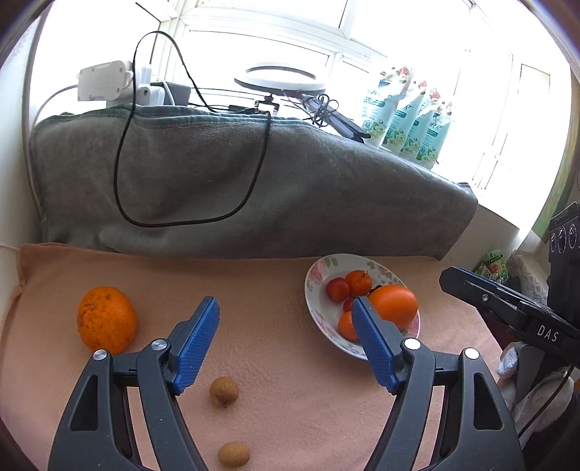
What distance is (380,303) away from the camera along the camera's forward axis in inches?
9.67

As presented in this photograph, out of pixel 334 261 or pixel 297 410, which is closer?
pixel 297 410

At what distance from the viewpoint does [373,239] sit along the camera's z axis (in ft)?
1.16

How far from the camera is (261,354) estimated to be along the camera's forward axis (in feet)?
0.70

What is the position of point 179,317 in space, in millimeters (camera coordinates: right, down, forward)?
(-120, 87, 220)

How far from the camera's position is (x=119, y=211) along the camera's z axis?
8.73 inches

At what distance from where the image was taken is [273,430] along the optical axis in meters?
0.15

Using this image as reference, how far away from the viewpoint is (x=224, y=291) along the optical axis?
26.6 centimetres

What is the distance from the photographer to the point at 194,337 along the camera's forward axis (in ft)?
0.26

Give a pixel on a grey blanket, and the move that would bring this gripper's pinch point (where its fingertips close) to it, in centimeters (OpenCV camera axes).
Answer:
(253, 188), offset (-3.7, -9.3, 11.7)

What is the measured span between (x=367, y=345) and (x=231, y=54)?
1077mm

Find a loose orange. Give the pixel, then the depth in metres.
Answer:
(106,319), 0.144 metres

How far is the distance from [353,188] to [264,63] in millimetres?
535

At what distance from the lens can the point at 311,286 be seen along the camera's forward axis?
278 millimetres

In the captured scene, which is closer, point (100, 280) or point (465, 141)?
point (100, 280)

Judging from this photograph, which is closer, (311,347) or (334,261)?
(311,347)

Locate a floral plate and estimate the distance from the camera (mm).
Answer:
[315,301], 265 mm

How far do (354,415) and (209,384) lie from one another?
15.3 centimetres

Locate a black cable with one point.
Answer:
(116, 174)

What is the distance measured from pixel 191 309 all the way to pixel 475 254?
819 mm

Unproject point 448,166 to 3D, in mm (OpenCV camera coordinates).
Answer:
(1175, -534, 1231)

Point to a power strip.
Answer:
(103, 85)
